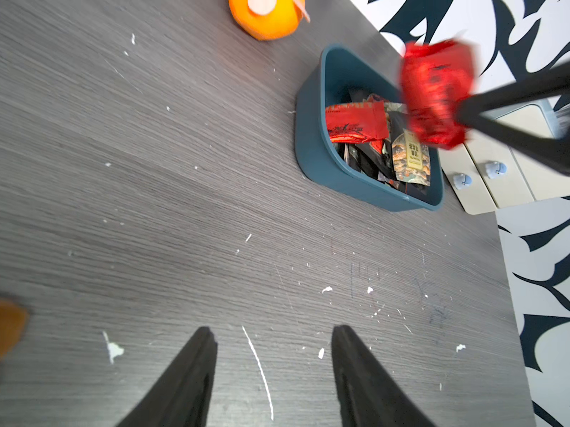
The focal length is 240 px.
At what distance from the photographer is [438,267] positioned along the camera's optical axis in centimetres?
44.3

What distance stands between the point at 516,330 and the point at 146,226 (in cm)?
77.4

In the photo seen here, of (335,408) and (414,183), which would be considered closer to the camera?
(335,408)

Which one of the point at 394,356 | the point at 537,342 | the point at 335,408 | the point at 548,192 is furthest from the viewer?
the point at 537,342

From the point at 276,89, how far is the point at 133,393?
0.316m

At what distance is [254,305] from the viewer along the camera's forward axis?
8.84 inches

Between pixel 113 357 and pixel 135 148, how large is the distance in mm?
147

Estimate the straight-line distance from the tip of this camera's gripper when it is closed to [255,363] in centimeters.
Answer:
14.1

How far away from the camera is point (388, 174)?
31.8cm

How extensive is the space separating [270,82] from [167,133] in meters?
0.156

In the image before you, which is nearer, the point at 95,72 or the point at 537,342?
the point at 95,72

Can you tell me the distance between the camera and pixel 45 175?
0.502 feet

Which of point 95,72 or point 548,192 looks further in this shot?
point 548,192

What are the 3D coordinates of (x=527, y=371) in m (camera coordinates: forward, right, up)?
(0.608, 0.561, -0.344)

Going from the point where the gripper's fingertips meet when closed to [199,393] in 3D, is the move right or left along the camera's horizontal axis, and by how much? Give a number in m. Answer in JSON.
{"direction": "left", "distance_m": 0.022}

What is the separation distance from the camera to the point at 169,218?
19.6cm

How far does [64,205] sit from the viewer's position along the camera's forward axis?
0.512 feet

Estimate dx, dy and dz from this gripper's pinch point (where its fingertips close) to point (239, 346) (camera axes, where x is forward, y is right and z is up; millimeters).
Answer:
(113, -33, -60)

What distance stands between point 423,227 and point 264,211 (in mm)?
331

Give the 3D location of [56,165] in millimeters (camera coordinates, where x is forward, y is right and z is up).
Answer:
(157, -163, 32)

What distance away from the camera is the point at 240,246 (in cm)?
22.9

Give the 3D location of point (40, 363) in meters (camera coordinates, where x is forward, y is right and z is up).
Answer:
(0.135, -0.147, -0.085)

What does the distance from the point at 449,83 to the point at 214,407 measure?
29.7 cm

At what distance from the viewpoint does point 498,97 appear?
17.9cm

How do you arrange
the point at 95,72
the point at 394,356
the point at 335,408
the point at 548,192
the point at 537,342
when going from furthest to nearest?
1. the point at 537,342
2. the point at 548,192
3. the point at 394,356
4. the point at 335,408
5. the point at 95,72

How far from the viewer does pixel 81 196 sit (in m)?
0.163

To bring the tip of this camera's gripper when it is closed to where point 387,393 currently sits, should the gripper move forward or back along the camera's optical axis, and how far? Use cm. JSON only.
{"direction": "back", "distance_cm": 3.1}
